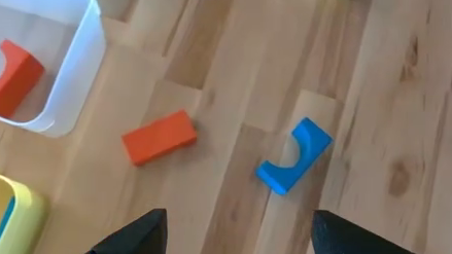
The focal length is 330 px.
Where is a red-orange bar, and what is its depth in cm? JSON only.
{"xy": [159, 136], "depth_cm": 29.0}
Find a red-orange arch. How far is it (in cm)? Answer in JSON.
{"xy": [3, 78], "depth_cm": 28.0}
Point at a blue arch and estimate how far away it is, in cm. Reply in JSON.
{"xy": [304, 164], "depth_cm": 27.2}
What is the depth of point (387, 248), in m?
0.077
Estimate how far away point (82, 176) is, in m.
0.297
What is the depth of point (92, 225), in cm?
28.9
